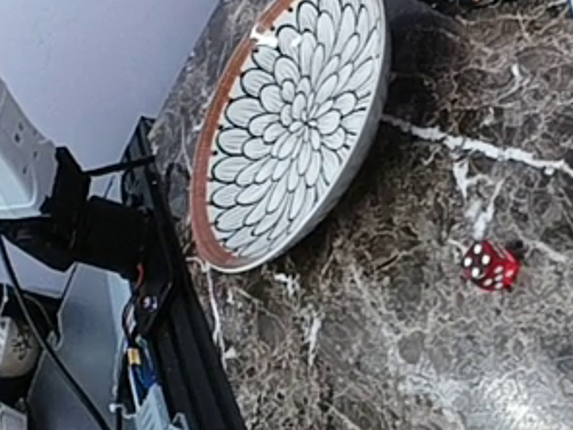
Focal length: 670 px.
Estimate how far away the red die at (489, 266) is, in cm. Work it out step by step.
Actual span ≈ 2.2 cm
Edges: (465, 254), (514, 278)
Span in pixels = √((514 - 465)² + (278 - 254)²) = 55 px
Distance from the camera = focal length × actual span / span in pixels = 670 × 2.2 / 55 = 26.8 cm
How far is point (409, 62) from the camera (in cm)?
36.4
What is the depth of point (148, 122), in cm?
72.7
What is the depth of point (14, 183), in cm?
43.7
